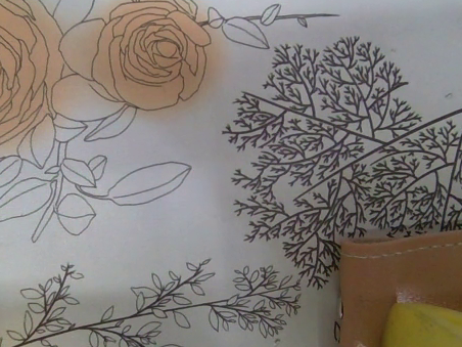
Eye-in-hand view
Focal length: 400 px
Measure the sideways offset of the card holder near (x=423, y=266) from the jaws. Right: 5.5cm
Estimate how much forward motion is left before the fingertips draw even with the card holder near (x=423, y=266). 0.5cm
